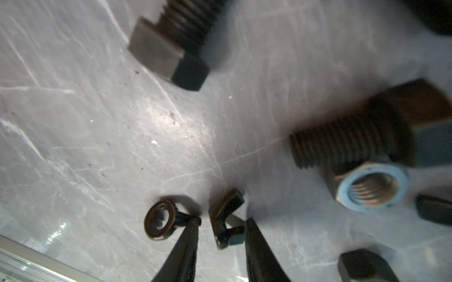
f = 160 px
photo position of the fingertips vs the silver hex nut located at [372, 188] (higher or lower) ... Lower
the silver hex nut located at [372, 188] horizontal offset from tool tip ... Right by 62 mm
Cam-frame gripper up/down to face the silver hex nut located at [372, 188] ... Up
